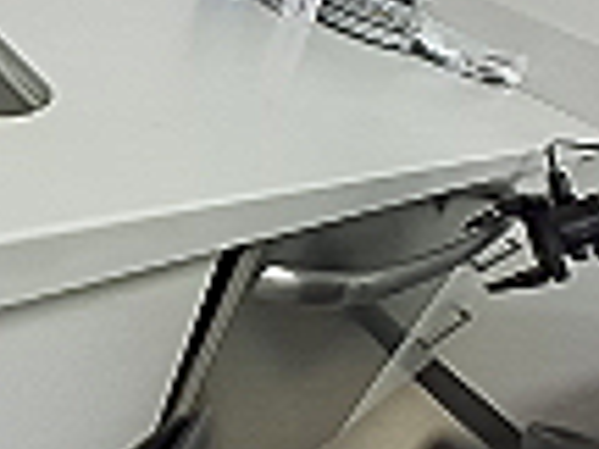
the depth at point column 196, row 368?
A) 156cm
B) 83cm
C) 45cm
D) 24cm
C
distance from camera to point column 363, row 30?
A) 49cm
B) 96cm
B
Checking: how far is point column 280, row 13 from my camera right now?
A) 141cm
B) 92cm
B
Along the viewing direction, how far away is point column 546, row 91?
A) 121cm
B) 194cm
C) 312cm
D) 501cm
A
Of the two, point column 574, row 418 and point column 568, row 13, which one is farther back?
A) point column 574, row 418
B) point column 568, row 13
A
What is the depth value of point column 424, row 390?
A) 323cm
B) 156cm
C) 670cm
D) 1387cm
B
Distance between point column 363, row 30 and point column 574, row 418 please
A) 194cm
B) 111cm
B
